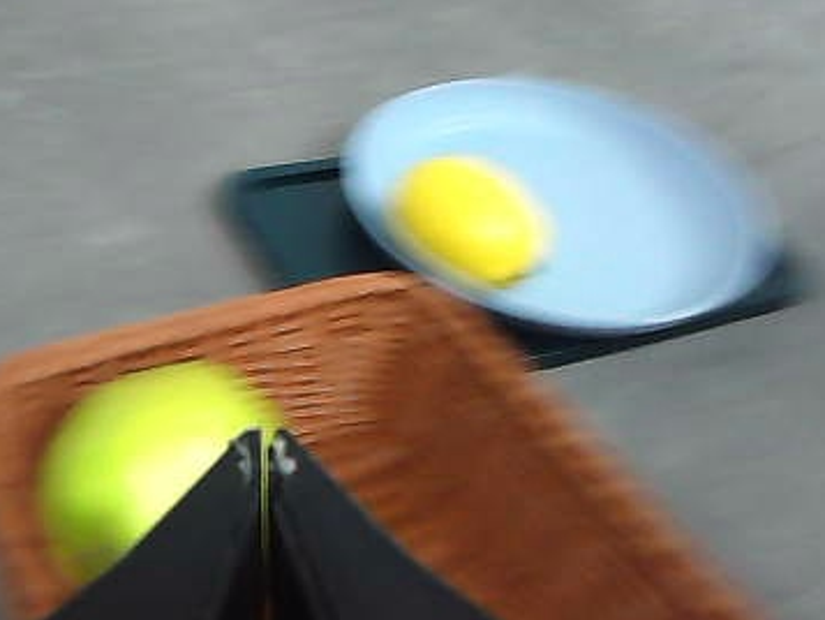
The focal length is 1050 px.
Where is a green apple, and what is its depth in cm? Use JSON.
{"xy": [144, 463], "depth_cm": 30.8}
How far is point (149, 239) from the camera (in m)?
0.520
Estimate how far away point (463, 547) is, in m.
0.379
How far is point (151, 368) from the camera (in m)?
0.376
